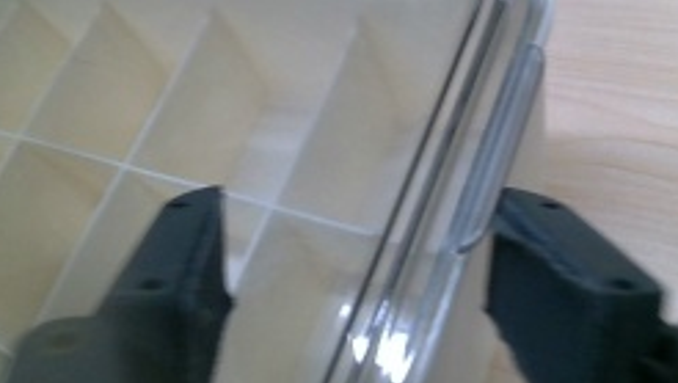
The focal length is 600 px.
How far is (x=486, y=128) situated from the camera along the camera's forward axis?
11.1 centimetres

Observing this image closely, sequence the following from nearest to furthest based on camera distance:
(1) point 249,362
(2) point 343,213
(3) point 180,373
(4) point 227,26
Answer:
(3) point 180,373 → (1) point 249,362 → (2) point 343,213 → (4) point 227,26

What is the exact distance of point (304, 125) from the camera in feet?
0.735

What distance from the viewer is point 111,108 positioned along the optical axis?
23.6 cm

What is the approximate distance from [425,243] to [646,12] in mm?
147

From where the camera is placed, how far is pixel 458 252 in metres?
0.103

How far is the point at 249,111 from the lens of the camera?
0.737 ft

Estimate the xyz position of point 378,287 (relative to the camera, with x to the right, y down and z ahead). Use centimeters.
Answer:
(0.7, 1.6, 10.0)

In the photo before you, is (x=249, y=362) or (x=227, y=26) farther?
(x=227, y=26)

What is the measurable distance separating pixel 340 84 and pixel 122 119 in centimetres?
11.5

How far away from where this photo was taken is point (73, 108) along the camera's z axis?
0.730 ft

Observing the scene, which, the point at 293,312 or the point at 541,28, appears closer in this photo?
the point at 541,28

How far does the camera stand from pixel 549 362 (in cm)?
8.1

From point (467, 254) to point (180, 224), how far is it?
4.9 cm

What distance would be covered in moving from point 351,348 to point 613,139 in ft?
0.414

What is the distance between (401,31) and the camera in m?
0.171

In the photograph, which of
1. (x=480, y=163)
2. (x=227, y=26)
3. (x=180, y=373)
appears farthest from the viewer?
(x=227, y=26)

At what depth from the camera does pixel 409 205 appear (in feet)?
0.346

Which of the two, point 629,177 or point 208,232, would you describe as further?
point 629,177

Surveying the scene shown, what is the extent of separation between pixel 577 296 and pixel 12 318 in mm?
213

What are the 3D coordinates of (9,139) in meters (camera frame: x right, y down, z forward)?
(-0.123, -0.020, 0.216)

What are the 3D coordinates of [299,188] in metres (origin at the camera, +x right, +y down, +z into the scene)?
(-0.011, -0.001, 0.162)
